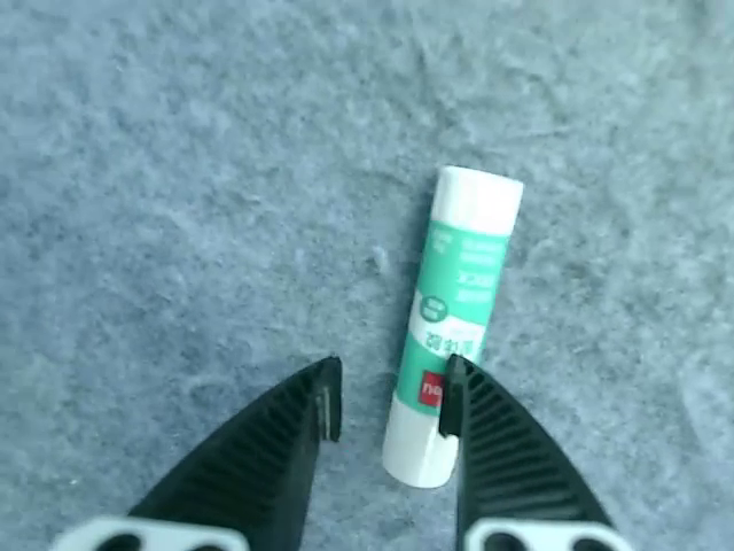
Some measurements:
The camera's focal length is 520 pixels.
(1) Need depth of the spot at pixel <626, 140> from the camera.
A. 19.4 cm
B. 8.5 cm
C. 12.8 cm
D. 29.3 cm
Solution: C
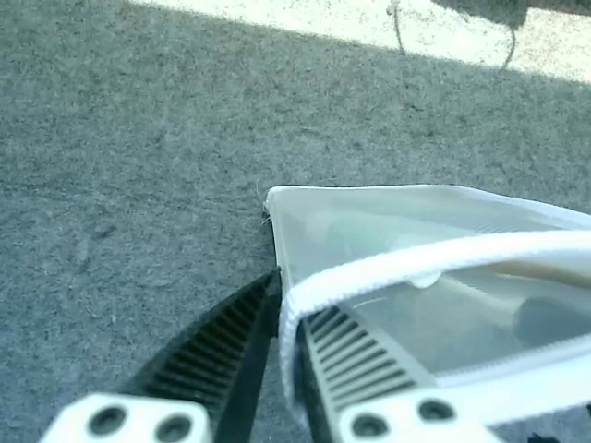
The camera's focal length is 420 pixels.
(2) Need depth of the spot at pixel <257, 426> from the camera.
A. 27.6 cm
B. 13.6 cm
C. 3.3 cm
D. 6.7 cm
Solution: A
